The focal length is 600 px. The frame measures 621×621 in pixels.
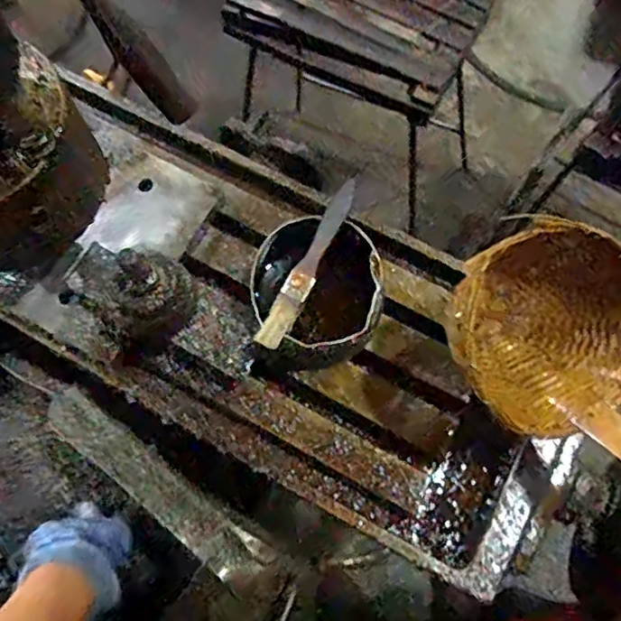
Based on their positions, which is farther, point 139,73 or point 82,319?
point 139,73

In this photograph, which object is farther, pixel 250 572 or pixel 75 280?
pixel 75 280

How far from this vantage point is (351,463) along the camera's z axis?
469 mm

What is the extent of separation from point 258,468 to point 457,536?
0.519 ft

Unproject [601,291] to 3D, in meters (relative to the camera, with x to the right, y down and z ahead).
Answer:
(0.205, -0.014, 0.422)

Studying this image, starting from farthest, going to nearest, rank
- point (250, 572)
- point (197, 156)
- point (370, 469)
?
point (197, 156) > point (370, 469) > point (250, 572)

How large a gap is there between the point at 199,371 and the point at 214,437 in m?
0.05

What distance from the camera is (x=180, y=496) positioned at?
17.22 inches

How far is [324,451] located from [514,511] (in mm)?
149

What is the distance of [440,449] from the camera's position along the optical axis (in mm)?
471

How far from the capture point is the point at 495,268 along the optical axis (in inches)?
17.97

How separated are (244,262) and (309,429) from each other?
154mm

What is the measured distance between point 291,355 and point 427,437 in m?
0.13

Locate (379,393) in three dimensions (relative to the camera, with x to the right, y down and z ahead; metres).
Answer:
(0.056, 0.067, 0.484)

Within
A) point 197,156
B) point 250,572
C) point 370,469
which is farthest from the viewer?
point 197,156

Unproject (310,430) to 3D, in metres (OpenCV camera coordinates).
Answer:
(0.000, 0.095, 0.474)

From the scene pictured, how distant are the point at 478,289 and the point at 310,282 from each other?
0.13 metres

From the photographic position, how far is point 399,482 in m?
0.47

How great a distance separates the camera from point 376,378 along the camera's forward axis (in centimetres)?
48.6

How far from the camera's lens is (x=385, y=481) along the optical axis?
1.532ft

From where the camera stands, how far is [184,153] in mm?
569

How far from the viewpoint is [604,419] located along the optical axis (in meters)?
0.39

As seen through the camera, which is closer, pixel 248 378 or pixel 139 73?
pixel 248 378
